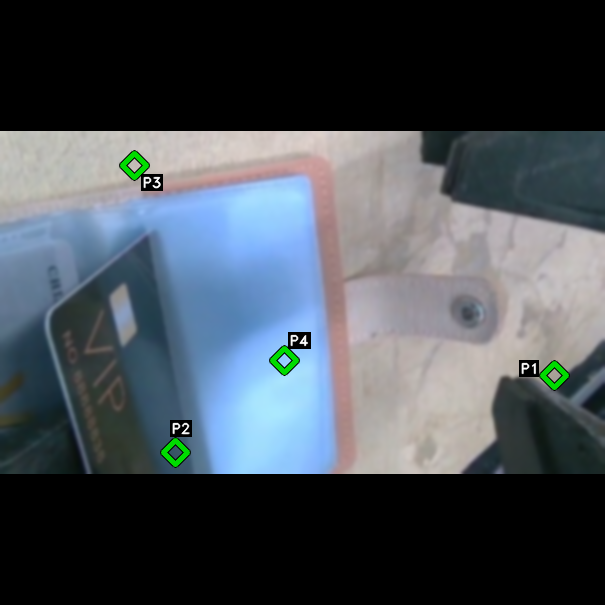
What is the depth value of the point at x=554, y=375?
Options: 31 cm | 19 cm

31 cm

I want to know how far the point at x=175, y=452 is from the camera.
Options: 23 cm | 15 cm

15 cm

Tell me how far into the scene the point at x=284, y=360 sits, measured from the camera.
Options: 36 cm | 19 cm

19 cm

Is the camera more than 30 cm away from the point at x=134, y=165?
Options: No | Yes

No

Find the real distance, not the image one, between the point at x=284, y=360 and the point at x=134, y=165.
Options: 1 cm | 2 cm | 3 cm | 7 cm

7 cm

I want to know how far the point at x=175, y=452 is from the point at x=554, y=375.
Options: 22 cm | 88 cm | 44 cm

22 cm

